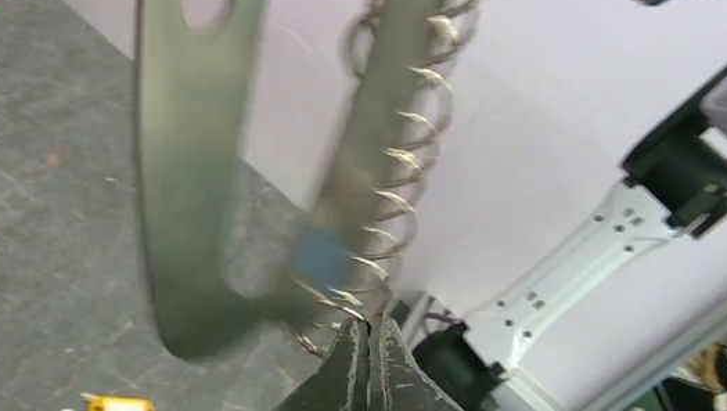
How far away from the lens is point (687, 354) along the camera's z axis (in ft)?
2.491

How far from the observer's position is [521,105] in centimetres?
76.0

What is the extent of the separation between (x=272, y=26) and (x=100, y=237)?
0.402 m

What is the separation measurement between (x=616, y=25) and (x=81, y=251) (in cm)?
62.4

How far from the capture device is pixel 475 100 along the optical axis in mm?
775

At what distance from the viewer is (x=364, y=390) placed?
0.323 feet

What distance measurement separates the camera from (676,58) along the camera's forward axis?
2.276ft

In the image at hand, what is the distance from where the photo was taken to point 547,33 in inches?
28.74

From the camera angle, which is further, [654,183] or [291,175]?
[291,175]

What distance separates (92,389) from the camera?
0.438 metres

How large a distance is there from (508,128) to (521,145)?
0.092ft

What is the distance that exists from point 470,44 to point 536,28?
0.266 feet

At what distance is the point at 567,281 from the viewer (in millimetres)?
502

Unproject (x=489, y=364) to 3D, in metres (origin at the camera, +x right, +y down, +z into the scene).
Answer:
(0.110, 0.139, 0.508)

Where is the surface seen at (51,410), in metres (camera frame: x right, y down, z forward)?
(-0.217, 0.143, 0.407)

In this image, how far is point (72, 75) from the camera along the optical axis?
741mm

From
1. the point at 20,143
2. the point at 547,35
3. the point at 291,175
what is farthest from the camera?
the point at 291,175

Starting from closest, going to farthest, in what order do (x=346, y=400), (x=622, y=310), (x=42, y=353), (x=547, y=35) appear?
1. (x=346, y=400)
2. (x=42, y=353)
3. (x=547, y=35)
4. (x=622, y=310)

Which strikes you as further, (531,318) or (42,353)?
(531,318)

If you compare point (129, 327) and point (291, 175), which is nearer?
point (129, 327)

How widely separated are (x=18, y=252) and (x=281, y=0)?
484 mm

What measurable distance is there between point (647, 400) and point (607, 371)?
142mm

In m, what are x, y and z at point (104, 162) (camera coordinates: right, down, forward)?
(-0.277, -0.045, 0.653)
